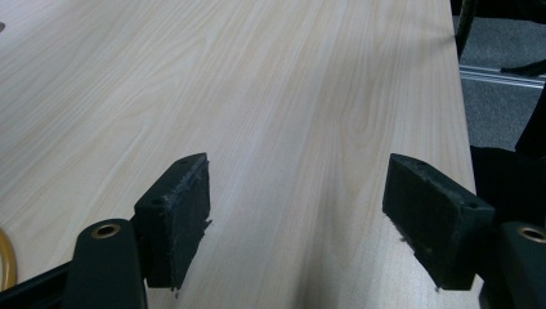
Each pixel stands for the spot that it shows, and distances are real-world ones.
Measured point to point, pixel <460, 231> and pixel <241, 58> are 234 mm apart.
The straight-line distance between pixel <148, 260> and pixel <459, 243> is 79 mm.
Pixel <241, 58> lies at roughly 261 mm from the camera.
